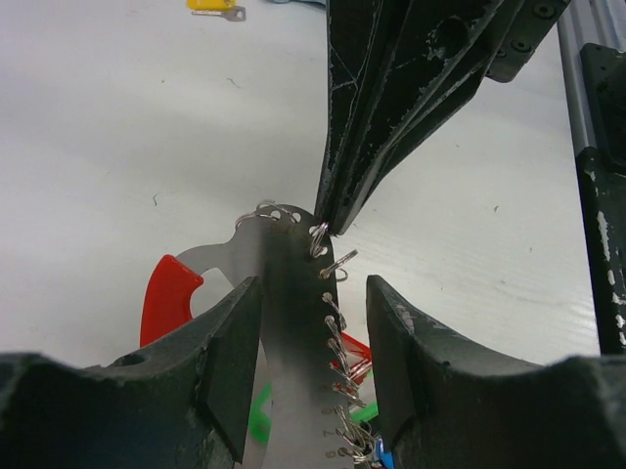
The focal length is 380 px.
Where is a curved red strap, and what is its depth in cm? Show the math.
Position in the image: (172, 283)
Opposite edges: (144, 297), (190, 312)
Apparent size = √((190 − 144)² + (312 − 297)²) = 48 px
Real size ≈ 2.0 cm
Depth = focal length × real size / apparent size = 380 × 2.0 / 48 = 15.8 cm
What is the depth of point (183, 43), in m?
0.351
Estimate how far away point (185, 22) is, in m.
0.369
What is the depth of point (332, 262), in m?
0.159
